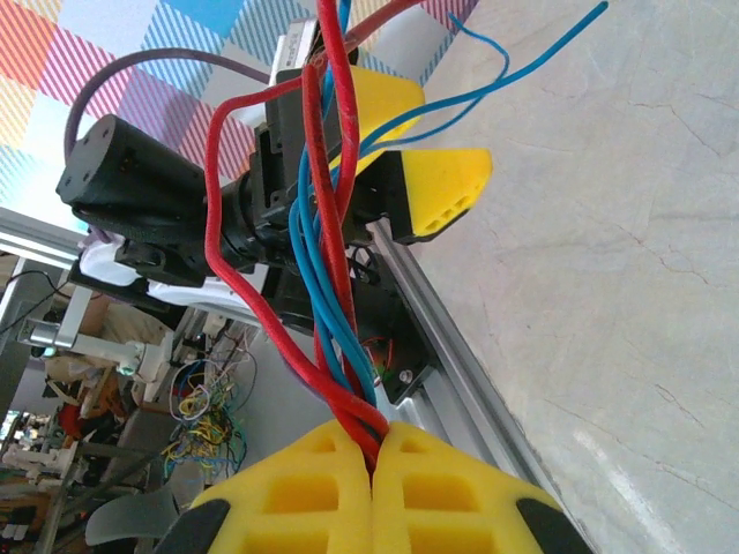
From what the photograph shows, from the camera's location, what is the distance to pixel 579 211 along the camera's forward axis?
350 mm

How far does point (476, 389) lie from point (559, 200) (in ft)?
0.559

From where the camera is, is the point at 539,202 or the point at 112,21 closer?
the point at 539,202

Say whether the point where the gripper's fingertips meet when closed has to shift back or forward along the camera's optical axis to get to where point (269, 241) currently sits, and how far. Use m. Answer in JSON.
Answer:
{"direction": "forward", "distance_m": 0.176}

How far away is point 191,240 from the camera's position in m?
0.281

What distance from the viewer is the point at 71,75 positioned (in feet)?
1.865

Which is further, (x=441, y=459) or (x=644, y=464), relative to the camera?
(x=644, y=464)

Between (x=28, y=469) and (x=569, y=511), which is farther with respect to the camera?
(x=28, y=469)

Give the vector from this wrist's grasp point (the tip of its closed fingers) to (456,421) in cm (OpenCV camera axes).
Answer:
(7.7, 8.6, 28.9)

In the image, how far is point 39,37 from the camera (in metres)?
0.540

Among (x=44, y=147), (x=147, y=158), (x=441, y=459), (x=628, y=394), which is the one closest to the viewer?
(x=441, y=459)

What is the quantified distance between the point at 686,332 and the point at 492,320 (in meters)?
0.148

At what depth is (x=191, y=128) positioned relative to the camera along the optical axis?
2.093 feet

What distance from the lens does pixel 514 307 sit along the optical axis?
372mm

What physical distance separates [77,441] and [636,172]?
4102 millimetres

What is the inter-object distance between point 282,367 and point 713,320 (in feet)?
1.887

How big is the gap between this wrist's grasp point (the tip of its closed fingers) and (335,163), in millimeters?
116

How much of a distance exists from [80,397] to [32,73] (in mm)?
3383

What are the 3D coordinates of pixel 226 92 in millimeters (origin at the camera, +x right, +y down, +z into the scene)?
(-190, -257, 624)

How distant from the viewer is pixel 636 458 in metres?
0.261

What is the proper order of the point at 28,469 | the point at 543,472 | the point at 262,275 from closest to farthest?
1. the point at 543,472
2. the point at 262,275
3. the point at 28,469

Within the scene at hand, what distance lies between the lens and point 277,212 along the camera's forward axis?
0.212m

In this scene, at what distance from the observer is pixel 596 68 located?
1.261 ft

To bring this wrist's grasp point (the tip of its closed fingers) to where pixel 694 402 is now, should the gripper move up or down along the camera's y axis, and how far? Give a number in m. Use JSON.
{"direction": "down", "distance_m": 0.033}

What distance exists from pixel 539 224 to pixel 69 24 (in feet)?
1.926

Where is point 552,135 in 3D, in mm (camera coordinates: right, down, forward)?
(167, -127, 400)

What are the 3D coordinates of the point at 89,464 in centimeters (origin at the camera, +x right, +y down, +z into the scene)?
(-208.2, 141.0, 340.6)
